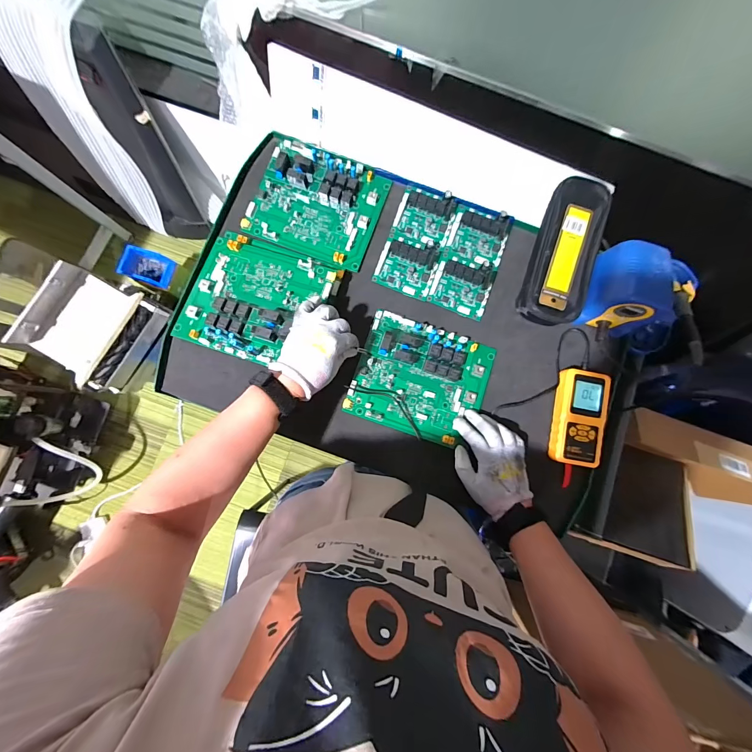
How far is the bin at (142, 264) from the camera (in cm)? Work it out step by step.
Endpoints: (119, 258), (173, 277)
Real span ≈ 20.2 cm
Apparent span = √((173 − 119)² + (277 − 258)²) = 57 px
Focal length ≈ 330 px
Distance = focal length × real span / apparent span = 330 × 20.2 / 57 = 116.9 cm
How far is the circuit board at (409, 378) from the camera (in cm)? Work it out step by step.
Endpoints: (360, 358), (482, 401)
Real span ≈ 20.0 cm
Apparent span = √((482 − 360)² + (401 − 358)²) = 129 px
Distance = focal length × real span / apparent span = 330 × 20.0 / 129 = 51.2 cm
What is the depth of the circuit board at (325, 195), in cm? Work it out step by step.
Endpoints: (260, 182), (375, 226)
Real span ≈ 20.2 cm
Apparent span = √((375 − 260)² + (226 − 182)²) = 123 px
Distance = focal length × real span / apparent span = 330 × 20.2 / 123 = 54.2 cm
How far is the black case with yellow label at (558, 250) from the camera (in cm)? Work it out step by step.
Endpoints: (589, 178), (543, 324)
Real span ≈ 24.3 cm
Apparent span = √((589 − 543)² + (324 − 178)²) = 153 px
Distance = focal length × real span / apparent span = 330 × 24.3 / 153 = 52.4 cm
